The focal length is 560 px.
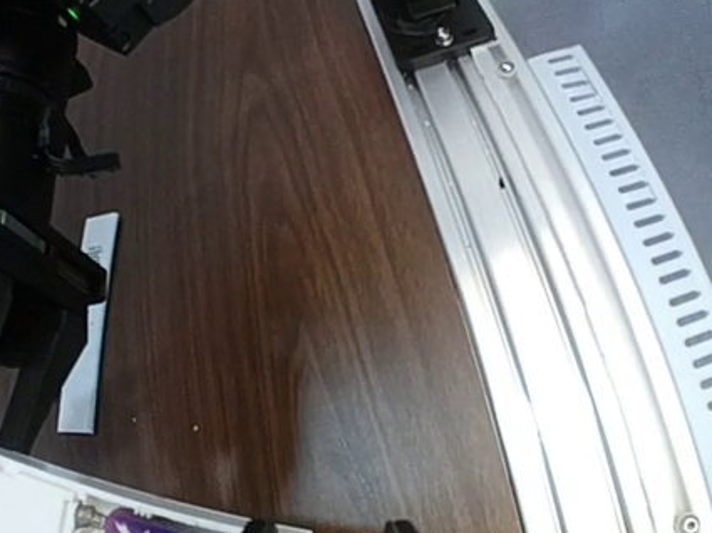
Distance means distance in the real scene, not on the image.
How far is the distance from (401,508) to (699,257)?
196 mm

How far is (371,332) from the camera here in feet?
0.95

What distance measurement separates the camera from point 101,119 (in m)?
0.41

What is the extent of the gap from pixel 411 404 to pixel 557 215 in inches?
4.91

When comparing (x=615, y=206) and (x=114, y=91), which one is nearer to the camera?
(x=615, y=206)

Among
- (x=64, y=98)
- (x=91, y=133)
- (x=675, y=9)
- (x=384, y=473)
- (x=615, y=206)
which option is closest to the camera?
(x=64, y=98)

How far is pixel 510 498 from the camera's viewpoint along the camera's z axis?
0.789ft

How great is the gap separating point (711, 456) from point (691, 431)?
1.6 cm

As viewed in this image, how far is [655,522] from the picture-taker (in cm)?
21.6

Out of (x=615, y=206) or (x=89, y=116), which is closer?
(x=615, y=206)

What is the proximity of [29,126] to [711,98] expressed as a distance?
0.36 metres

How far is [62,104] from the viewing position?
0.646 ft

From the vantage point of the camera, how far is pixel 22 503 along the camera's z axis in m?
0.12

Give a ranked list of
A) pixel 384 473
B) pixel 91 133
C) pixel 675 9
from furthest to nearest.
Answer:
1. pixel 91 133
2. pixel 675 9
3. pixel 384 473

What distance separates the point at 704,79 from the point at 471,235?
7.25 inches

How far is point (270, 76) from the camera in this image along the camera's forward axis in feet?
1.25

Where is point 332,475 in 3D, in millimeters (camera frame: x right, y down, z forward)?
(-11, 103, 265)

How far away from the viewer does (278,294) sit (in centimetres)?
31.2

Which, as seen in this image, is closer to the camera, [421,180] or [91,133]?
[421,180]

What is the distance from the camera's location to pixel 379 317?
0.29 metres

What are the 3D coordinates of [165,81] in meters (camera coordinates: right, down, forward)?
(-0.150, -0.146, 0.412)

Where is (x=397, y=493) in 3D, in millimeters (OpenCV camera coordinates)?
(21, 108, 254)

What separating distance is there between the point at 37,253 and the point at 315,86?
0.819ft
